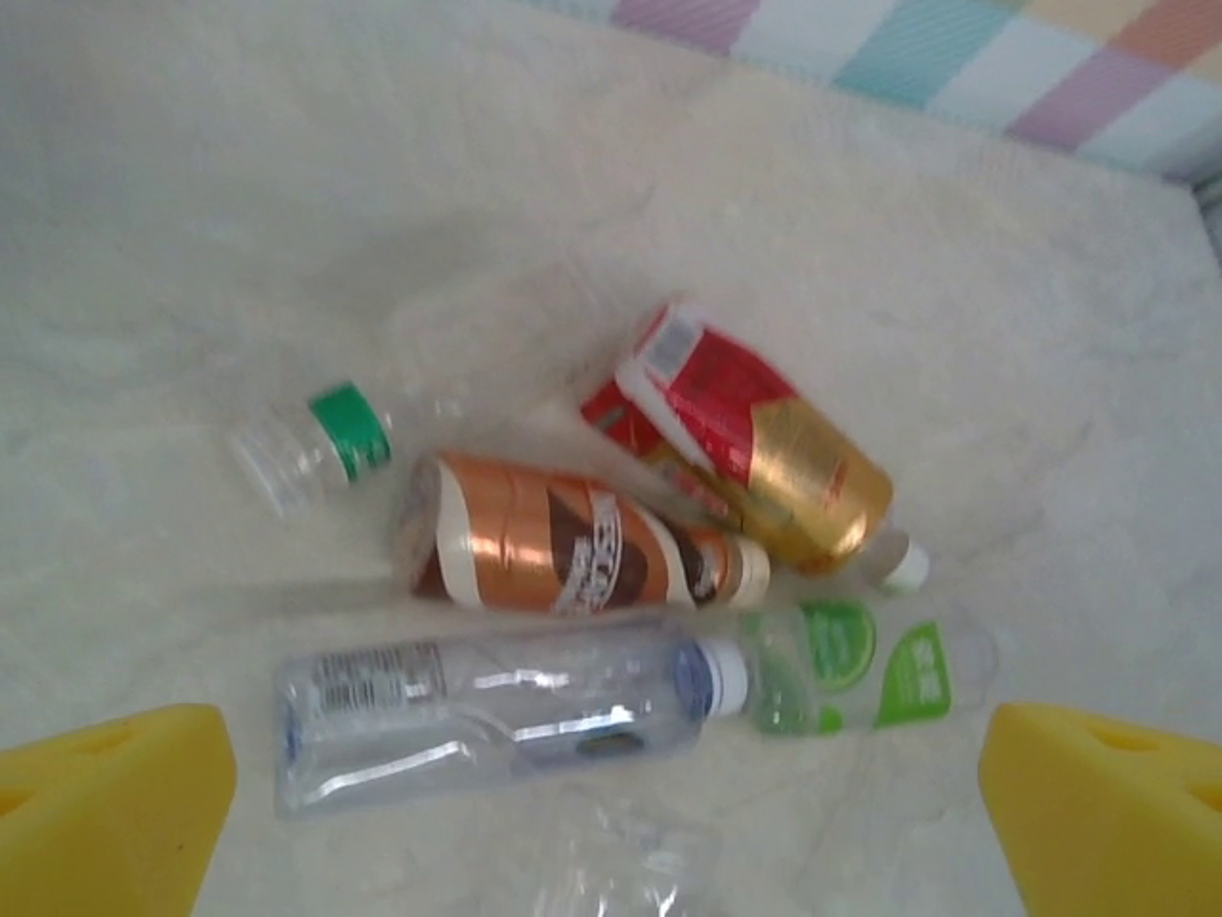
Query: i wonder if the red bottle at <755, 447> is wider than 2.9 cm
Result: yes
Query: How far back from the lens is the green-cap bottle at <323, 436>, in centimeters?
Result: 27.0
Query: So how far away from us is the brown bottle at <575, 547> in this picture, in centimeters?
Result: 28.1
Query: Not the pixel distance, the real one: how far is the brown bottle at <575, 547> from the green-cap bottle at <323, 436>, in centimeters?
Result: 10.0
